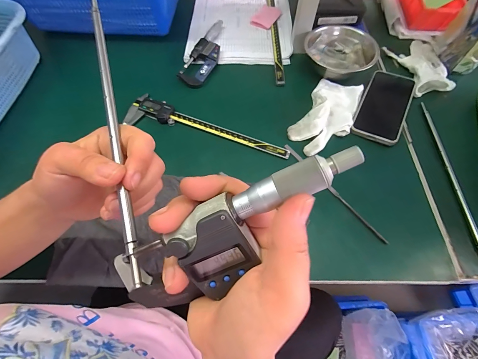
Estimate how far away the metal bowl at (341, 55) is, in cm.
47.9
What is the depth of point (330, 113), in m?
0.418
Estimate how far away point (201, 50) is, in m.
0.502
